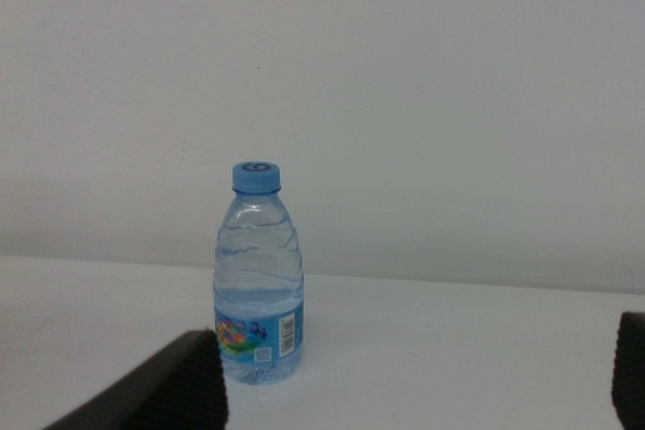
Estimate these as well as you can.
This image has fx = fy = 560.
Q1. What is the real-world size of the bottle at its longest?
A1. Approximately 16.7cm

Q2. Before I do anything, I need to know how wide the bottle is.
A2. Approximately 6.6cm

Q3. What's the z-distance of the bottle from the camera?
A3. Approximately 41.6cm

